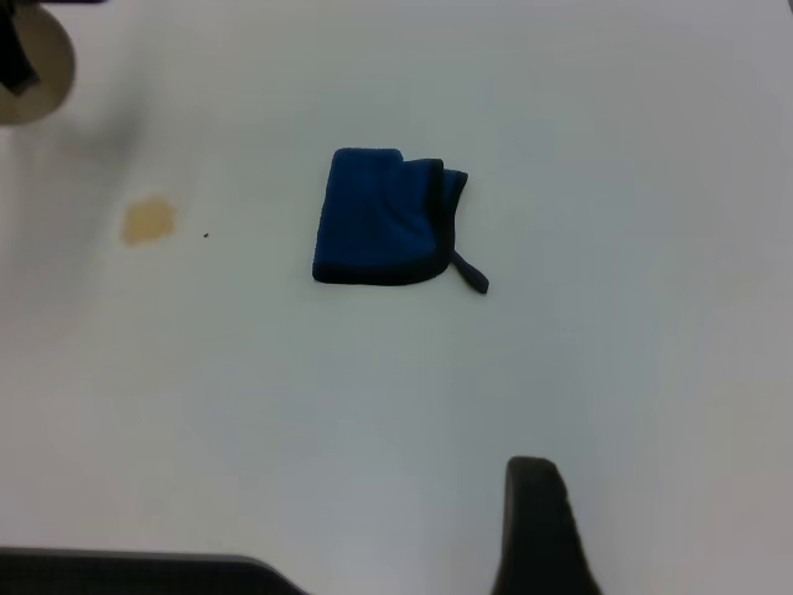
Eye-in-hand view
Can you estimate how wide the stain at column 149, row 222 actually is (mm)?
46 mm.
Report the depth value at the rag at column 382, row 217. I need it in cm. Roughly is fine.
58 cm.
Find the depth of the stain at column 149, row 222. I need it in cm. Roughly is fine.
60 cm.
